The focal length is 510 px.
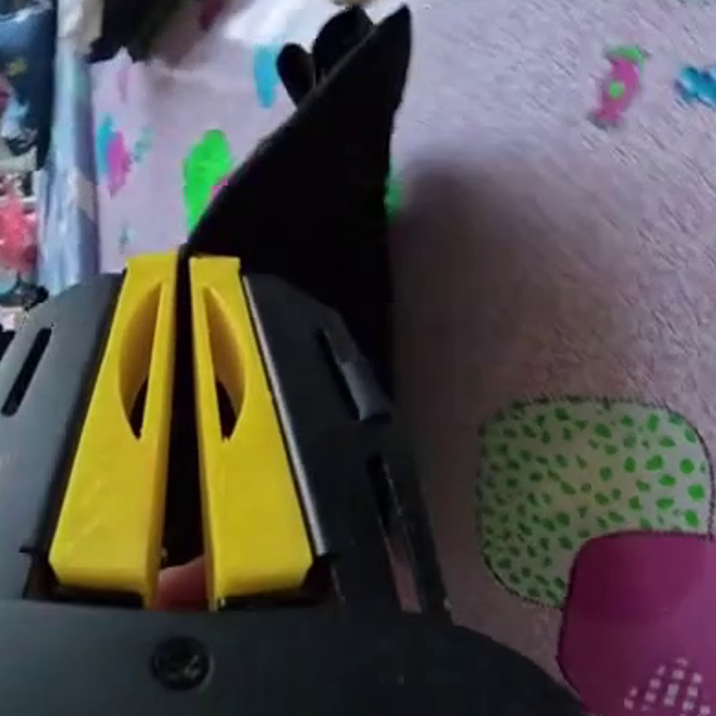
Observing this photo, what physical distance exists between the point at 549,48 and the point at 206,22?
0.482 metres

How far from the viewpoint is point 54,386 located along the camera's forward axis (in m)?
0.073

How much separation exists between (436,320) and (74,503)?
1.034 feet

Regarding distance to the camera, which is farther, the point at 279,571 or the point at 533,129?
the point at 533,129

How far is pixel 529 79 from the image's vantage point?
10.81 inches

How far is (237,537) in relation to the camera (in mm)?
66

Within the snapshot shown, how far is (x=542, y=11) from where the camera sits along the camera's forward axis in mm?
256

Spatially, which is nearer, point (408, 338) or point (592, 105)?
point (592, 105)

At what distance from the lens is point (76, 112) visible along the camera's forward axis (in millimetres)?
1014

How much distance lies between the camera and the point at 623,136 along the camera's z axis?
24.4 cm

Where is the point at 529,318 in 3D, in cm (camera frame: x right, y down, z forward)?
(10.1, -2.0, 30.6)

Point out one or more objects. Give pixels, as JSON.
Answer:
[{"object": "black t-shirt", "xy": [314, 169]}]

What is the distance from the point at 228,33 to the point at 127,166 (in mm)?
453

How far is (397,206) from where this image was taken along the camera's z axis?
1.216 ft

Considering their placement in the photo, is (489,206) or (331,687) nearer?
(331,687)

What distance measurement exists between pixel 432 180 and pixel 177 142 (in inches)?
18.80

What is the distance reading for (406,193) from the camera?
1.189ft

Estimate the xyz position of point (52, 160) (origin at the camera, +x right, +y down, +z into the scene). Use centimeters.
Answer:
(-89.4, -58.3, 127.1)
